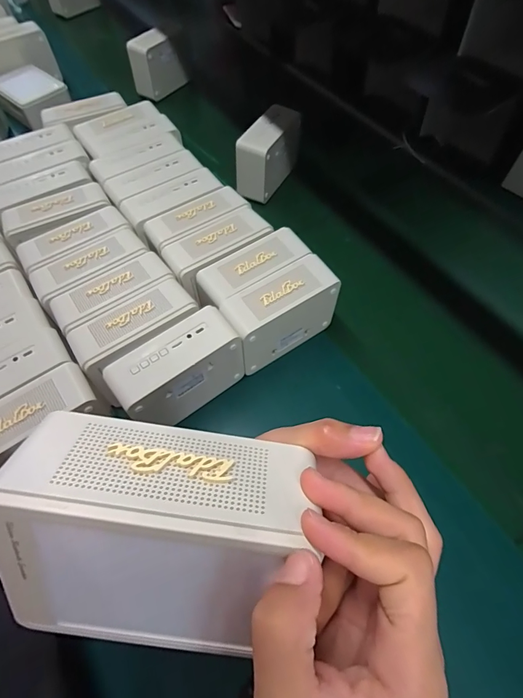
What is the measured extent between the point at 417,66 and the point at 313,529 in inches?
30.84

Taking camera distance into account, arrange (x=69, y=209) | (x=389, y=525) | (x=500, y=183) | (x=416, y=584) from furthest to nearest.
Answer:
1. (x=500, y=183)
2. (x=69, y=209)
3. (x=389, y=525)
4. (x=416, y=584)

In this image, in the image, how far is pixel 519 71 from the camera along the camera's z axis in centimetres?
57.7

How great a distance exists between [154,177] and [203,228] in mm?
128

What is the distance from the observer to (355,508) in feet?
0.536

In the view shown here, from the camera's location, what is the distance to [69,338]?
422 mm

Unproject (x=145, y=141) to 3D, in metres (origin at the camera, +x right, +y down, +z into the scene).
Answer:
(-0.174, -0.311, 0.593)

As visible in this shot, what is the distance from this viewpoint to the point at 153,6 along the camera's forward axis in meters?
1.283

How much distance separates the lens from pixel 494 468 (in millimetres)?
451

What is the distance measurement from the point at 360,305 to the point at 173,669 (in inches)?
17.95

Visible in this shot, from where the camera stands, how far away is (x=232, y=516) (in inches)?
6.27

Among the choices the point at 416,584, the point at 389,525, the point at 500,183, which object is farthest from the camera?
the point at 500,183

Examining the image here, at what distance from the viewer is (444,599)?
40.5 centimetres

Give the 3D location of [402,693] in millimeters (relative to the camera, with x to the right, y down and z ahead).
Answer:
(46, 111, 127)

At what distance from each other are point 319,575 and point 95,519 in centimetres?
8.7

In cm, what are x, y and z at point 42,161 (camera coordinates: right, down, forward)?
(-31.7, -27.2, 57.4)

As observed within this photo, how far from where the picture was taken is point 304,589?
0.139 metres

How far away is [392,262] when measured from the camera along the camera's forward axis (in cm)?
59.1

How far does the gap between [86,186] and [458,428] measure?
0.581m

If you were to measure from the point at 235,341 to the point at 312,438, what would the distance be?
23.8cm

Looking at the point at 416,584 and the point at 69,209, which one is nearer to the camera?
the point at 416,584

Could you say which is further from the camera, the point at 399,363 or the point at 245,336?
the point at 399,363
